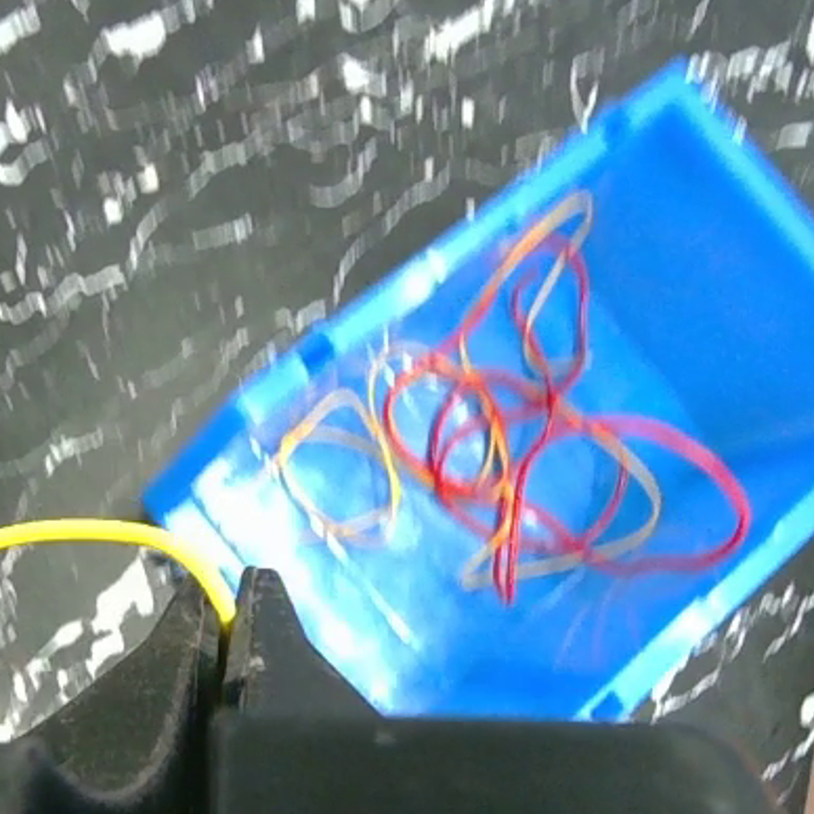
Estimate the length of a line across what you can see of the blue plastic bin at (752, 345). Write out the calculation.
Real size ≈ 15.1 cm
Opposite edges: (401, 266), (705, 635)
Size in the image = sqrt((705 - 401)^2 + (635 - 266)^2) = 478 px
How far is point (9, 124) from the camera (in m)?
0.394
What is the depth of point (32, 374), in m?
0.380
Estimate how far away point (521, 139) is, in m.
0.429
